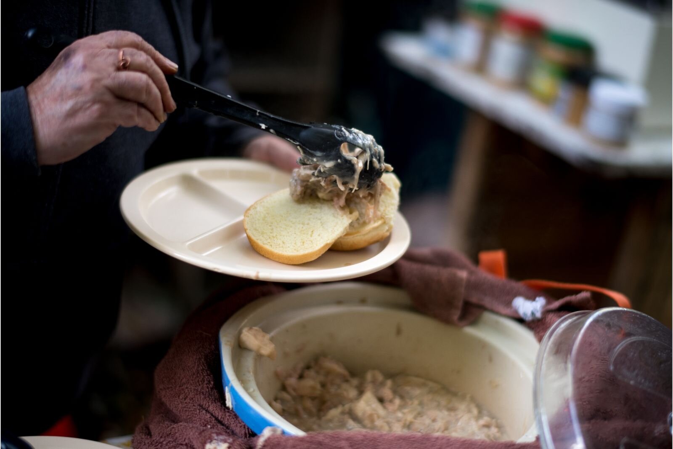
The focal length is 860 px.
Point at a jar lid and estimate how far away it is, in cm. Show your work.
Pixel: (616, 96)
Opposite edges: (589, 90), (647, 102)
Span in pixels = √((647 - 589)² + (102 - 90)²) = 59 px
Physical span ≈ 7.9 cm
Depth = focal length × physical span / span in pixels = 860 × 7.9 / 59 = 115.2 cm
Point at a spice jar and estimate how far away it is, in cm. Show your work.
Pixel: (512, 49)
Opposite edges: (501, 85), (523, 14)
Span in pixels = √((523 - 501)² + (85 - 14)²) = 74 px
Physical span ≈ 11.7 cm
Depth = focal length × physical span / span in pixels = 860 × 11.7 / 74 = 136.0 cm
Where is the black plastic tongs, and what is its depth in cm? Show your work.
Pixel: (308, 138)
Opposite edges: (28, 30), (389, 168)
Span in pixels = √((389 - 28)² + (168 - 30)²) = 386 px
Physical span ≈ 32.8 cm
Depth = focal length × physical span / span in pixels = 860 × 32.8 / 386 = 73.1 cm
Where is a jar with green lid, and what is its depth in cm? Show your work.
Pixel: (557, 62)
Opposite edges: (533, 96), (578, 36)
Span in pixels = √((578 - 533)² + (96 - 36)²) = 75 px
Physical span ≈ 11.2 cm
Depth = focal length × physical span / span in pixels = 860 × 11.2 / 75 = 128.4 cm
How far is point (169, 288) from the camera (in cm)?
147.8
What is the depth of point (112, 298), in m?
0.873
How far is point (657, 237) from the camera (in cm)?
119.4
